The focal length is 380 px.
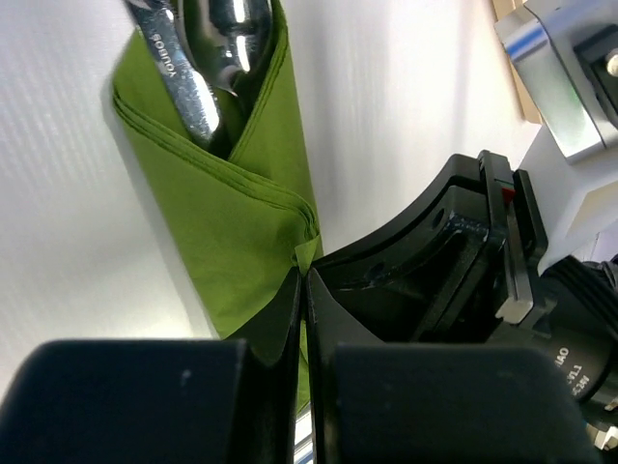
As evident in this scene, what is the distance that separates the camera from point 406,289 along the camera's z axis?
0.138 meters

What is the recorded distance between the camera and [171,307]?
176 mm

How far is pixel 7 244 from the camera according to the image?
130mm

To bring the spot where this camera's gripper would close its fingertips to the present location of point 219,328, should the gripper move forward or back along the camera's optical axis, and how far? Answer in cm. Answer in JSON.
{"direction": "forward", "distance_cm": 4.1}

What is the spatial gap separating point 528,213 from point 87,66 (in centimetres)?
15.4

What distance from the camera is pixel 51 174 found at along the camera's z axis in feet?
0.430

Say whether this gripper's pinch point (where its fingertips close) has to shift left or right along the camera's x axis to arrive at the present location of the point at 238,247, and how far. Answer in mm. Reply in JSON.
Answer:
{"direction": "left", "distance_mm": 29}

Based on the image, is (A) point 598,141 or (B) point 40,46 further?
(B) point 40,46

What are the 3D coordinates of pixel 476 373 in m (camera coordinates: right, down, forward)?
(0.014, 0.012, 0.033)

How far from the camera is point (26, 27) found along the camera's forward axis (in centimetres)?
11.5

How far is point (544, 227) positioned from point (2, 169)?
17.2 centimetres

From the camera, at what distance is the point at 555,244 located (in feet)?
0.347

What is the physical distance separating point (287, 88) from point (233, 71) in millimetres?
28

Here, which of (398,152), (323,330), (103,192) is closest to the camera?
(323,330)

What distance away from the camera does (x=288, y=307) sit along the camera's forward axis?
0.349 ft

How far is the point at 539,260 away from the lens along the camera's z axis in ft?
0.356

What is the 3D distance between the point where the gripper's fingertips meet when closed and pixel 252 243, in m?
0.038

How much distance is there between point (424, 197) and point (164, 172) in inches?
4.08

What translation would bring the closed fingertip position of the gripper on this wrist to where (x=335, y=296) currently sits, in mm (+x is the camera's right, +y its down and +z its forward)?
(14, 8, 12)

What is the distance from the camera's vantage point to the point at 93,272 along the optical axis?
0.150 metres

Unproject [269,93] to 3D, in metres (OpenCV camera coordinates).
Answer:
(-0.018, -0.062, 0.166)

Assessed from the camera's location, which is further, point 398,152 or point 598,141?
point 398,152

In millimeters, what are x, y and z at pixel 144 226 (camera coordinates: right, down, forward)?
(-69, -3, 156)

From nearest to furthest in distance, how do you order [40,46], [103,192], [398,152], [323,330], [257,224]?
1. [323,330]
2. [40,46]
3. [103,192]
4. [257,224]
5. [398,152]

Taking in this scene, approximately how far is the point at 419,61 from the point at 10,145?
205 millimetres

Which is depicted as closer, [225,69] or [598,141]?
[598,141]
